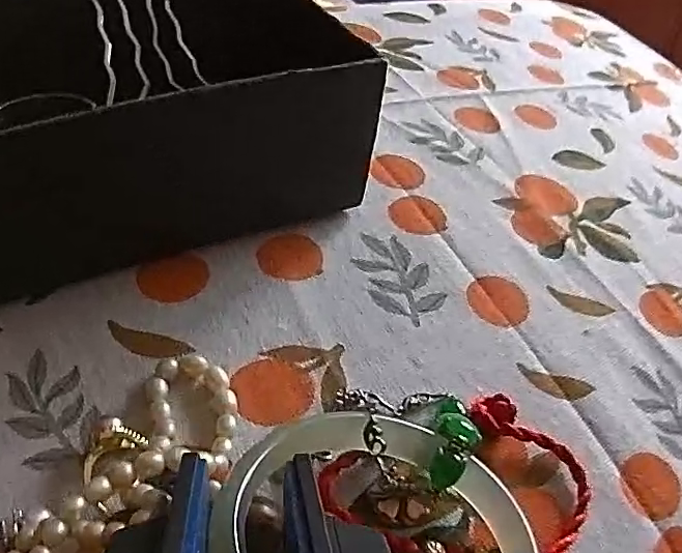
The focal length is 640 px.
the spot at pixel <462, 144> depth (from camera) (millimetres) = 257
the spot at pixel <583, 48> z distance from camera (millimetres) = 367
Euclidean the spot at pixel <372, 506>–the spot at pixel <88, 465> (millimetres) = 65
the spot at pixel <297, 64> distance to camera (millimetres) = 215
